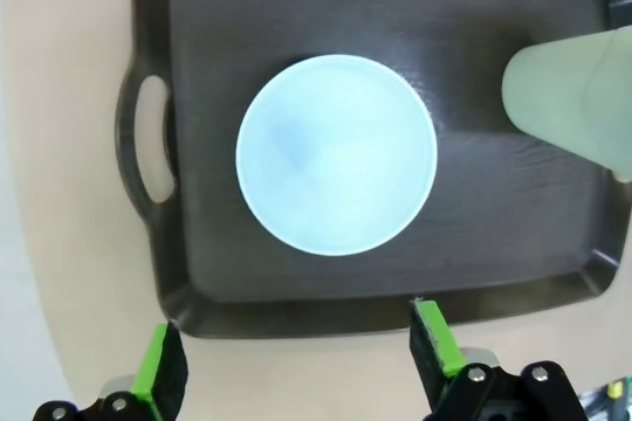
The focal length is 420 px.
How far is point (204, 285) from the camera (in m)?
0.31
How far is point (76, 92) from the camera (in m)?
0.27
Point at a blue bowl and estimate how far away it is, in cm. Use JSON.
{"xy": [336, 142], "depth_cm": 27.9}
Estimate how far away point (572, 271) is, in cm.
33.5
